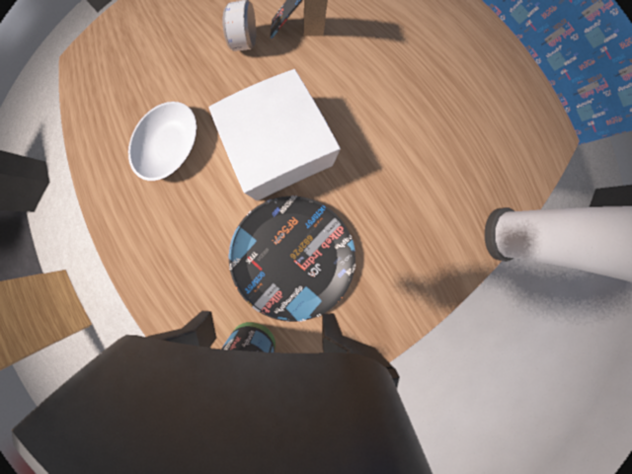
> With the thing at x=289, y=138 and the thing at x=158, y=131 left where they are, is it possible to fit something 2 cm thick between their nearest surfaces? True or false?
True
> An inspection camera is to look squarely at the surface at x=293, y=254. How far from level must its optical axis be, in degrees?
90
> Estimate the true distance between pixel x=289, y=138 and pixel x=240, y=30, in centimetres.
19
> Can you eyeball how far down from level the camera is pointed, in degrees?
86
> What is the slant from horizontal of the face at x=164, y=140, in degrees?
0
